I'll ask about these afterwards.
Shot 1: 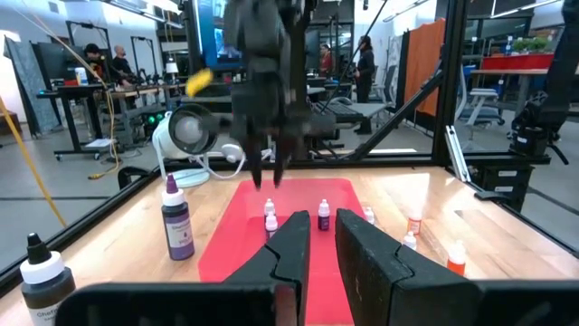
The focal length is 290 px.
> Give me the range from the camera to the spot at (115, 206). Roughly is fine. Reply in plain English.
It's about 0.57 meters away.
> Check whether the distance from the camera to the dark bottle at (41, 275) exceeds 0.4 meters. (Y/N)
N
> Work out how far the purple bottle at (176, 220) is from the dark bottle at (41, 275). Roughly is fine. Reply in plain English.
Best guess: 0.16 meters.
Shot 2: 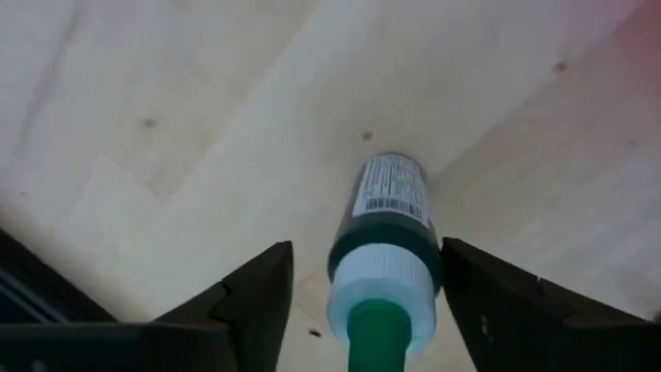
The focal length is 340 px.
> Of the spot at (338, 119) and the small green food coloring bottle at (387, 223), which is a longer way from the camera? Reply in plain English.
That would be the spot at (338, 119).
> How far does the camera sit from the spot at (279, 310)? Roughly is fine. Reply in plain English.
Around 0.09 meters.
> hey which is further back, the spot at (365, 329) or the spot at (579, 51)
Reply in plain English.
the spot at (579, 51)
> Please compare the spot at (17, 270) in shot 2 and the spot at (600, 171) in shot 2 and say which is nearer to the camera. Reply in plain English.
The nearer one is the spot at (600, 171) in shot 2.
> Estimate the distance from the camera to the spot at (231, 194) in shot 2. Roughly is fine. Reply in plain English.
Depth: 0.20 meters.
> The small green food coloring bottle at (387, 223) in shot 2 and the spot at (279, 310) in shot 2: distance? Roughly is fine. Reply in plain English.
About 0.04 meters.
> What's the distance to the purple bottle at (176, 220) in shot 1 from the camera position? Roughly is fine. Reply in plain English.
Looks like 0.39 meters.
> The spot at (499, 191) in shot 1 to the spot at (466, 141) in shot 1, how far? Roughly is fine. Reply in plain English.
roughly 2.92 meters
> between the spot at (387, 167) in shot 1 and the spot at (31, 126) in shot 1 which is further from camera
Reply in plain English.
The spot at (31, 126) in shot 1 is the more distant one.
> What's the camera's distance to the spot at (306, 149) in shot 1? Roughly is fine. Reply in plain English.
I'd estimate 0.81 meters.
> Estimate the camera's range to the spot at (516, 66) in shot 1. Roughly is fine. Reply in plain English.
Its depth is about 3.04 meters.
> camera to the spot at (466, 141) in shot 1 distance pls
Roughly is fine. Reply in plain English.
Its depth is about 3.34 meters.
